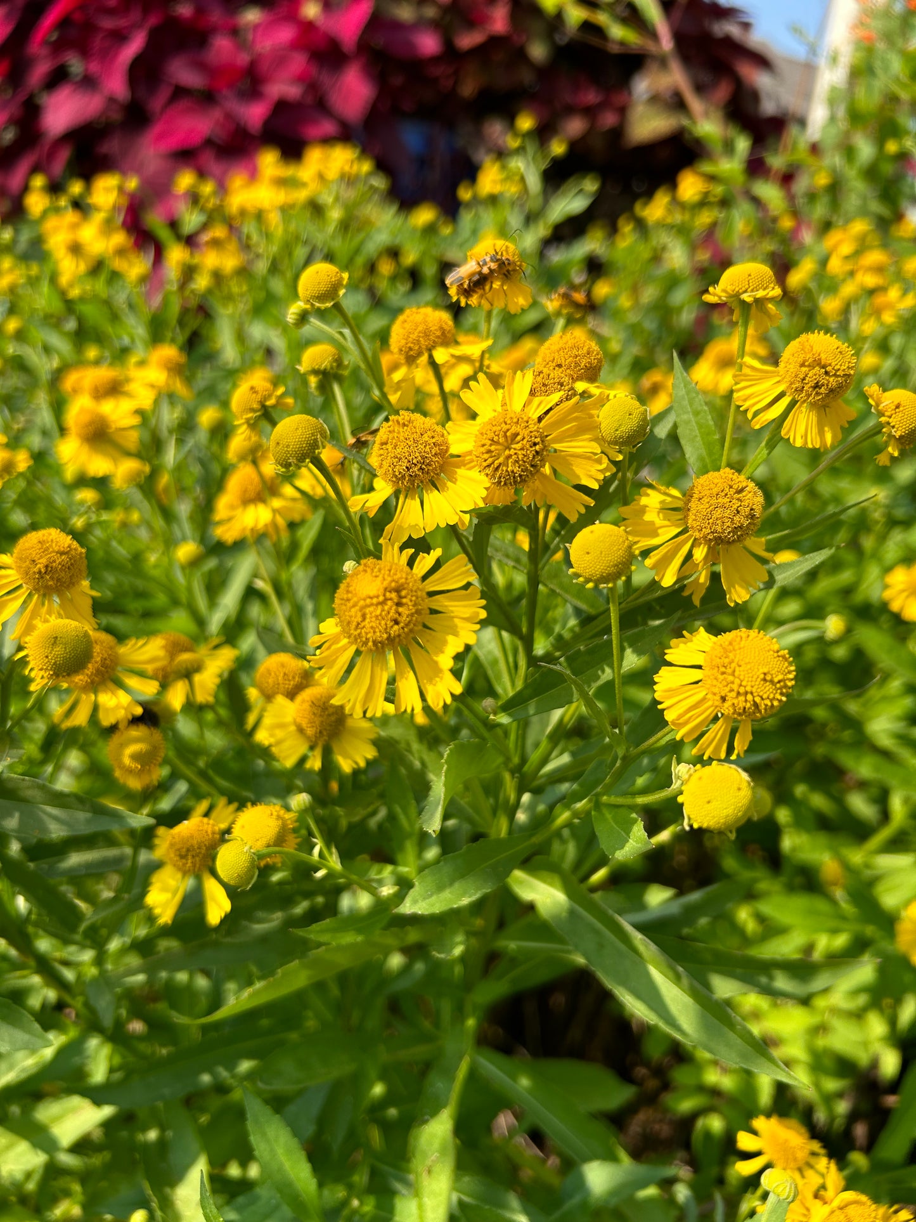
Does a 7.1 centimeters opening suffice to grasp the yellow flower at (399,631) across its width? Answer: Yes.
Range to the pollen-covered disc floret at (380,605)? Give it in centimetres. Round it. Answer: 22 centimeters.
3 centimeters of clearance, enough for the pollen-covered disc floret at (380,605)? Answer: Yes.
